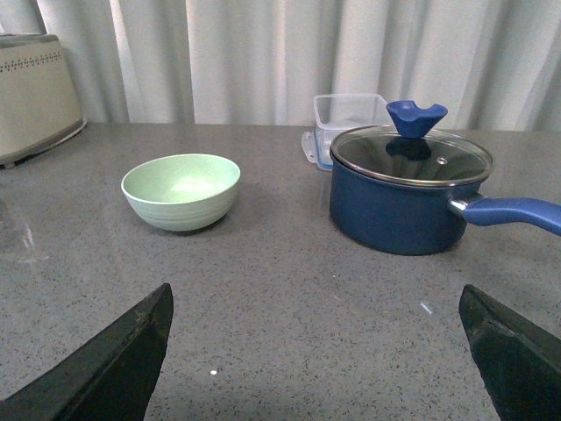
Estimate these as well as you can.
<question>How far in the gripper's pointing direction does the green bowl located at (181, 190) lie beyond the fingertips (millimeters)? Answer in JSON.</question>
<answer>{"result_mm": 340}</answer>
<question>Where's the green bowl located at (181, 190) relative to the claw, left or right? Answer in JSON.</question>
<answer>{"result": "left"}</answer>
